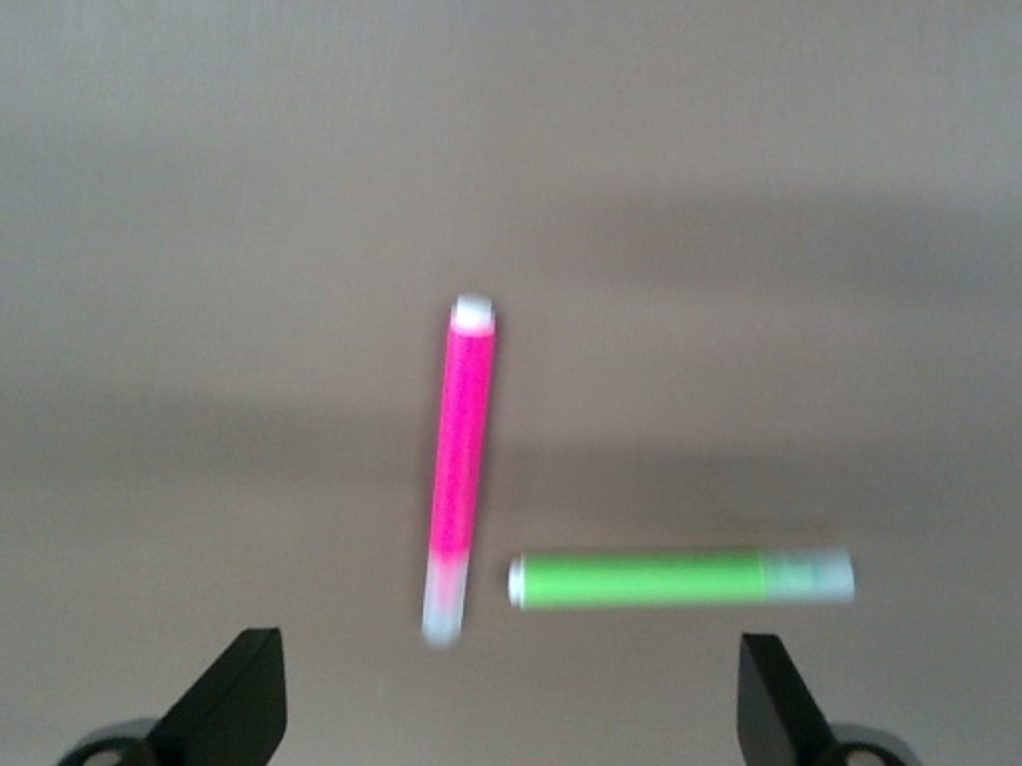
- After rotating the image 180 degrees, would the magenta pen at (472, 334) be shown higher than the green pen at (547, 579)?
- No
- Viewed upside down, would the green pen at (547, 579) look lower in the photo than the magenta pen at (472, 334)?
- No
